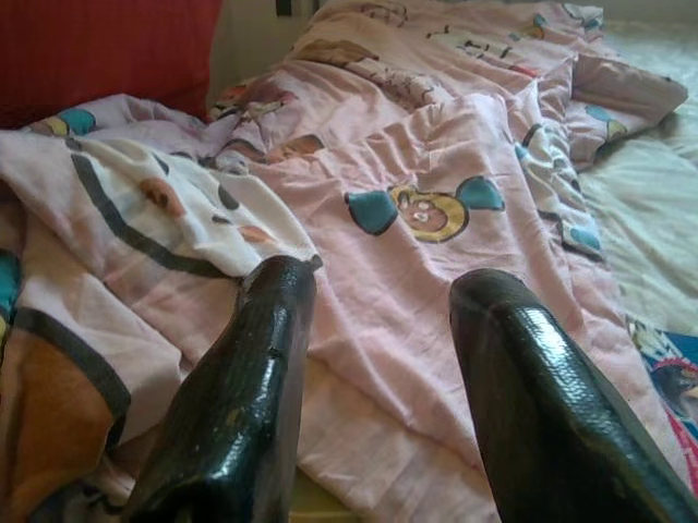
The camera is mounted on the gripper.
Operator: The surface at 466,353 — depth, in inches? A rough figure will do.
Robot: Roughly 4 in.
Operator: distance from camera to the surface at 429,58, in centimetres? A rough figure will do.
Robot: Roughly 81 cm.
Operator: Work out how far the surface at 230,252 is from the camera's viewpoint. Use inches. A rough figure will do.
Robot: Roughly 10 in.
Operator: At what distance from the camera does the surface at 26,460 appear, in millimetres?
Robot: Roughly 187 mm.
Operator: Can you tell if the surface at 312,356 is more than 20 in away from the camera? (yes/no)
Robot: No.
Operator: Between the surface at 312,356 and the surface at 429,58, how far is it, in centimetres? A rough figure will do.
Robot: Roughly 73 cm.
